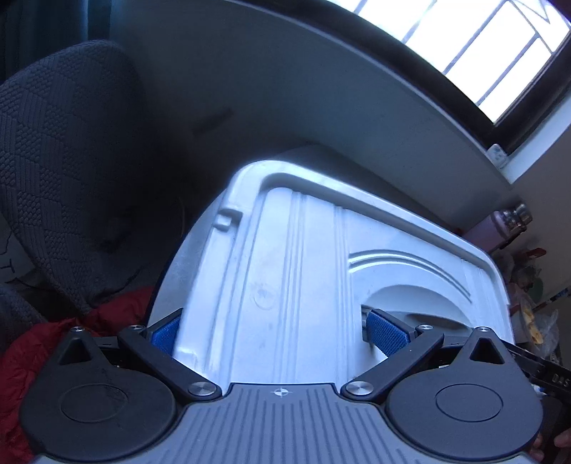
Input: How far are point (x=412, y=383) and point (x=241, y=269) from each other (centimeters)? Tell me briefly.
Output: Measured in 3D, the distance from point (x=412, y=383) to point (x=241, y=269) is 10.1 centimetres.
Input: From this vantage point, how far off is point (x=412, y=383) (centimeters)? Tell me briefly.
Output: Point (x=412, y=383) appears at a camera distance of 6.2 centimetres.
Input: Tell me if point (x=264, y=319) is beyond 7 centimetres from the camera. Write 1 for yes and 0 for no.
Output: 1
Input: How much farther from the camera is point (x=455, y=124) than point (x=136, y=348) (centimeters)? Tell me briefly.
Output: Point (x=455, y=124) sits deeper in the scene than point (x=136, y=348), by 39.2 centimetres.
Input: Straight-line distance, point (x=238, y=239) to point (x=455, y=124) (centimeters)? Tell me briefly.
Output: The estimated distance from point (x=455, y=124) to point (x=238, y=239) is 58.9 centimetres.
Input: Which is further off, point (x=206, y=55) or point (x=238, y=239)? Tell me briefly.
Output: Of point (x=206, y=55) and point (x=238, y=239), the camera is farther from point (x=206, y=55).
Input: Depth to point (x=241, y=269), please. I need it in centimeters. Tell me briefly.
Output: From where the picture was taken, point (x=241, y=269) is about 14.0 centimetres away.
